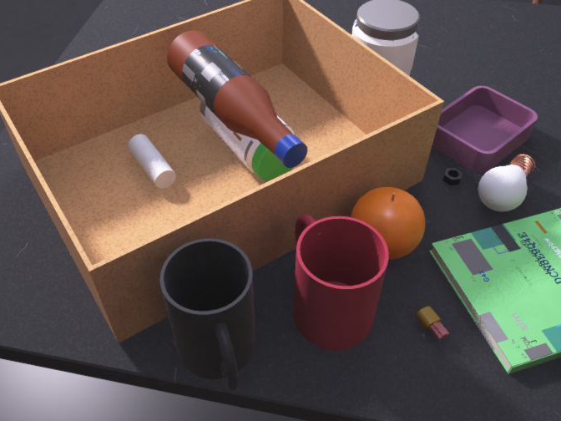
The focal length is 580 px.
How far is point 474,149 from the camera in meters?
0.701

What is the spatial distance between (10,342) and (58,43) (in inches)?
73.74

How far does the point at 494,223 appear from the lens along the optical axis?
66.6cm

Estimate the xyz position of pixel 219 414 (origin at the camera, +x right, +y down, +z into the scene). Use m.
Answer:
(-0.131, 0.436, 1.229)

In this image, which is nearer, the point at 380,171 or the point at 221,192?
the point at 380,171

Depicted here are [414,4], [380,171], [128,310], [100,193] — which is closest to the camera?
[128,310]

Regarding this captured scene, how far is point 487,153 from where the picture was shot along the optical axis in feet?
2.286

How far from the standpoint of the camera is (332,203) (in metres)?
0.623

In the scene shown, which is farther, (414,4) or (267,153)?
(414,4)

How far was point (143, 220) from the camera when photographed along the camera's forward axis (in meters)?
0.659

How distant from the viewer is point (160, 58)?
0.735m

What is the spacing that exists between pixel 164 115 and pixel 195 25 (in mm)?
128

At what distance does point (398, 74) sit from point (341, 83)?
0.115 m

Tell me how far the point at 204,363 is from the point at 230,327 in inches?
2.40

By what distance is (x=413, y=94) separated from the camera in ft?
2.133

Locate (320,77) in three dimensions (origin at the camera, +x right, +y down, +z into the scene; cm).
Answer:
(5.4, -18.3, 79.6)

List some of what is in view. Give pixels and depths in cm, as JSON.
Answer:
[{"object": "cylinder", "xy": [152, 161], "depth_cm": 68.5}, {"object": "mug", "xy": [210, 288], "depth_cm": 55.4}, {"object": "tray", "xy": [482, 128], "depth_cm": 77.1}]

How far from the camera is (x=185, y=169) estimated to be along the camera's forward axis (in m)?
0.715
